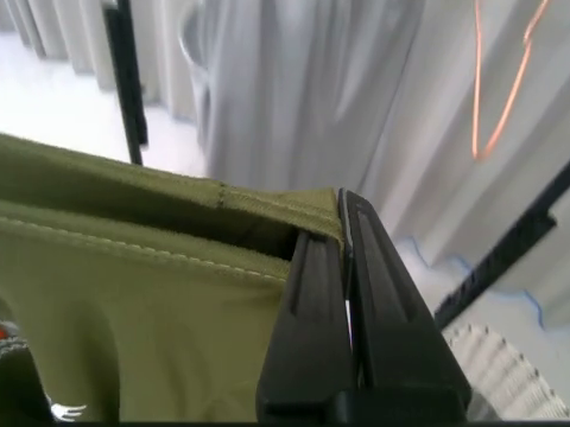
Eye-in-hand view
Depth order question: does the spot at pixel column 449, row 193 come after the spot at pixel column 441, row 94 going away from the camera? Reply YES or NO.
=> YES
Depth order question: does the spot at pixel column 461, row 158 come after the spot at pixel column 548, row 108 going away from the camera? Reply YES or NO.
=> YES
Estimate the camera's range to the spot at pixel column 485, row 128. Report lengths in centimeters.
=> Around 101.2 cm
What distance is there between the spot at pixel column 467, row 172 and the spot at pixel column 538, row 140 in centimeters?
=> Around 20.5 cm
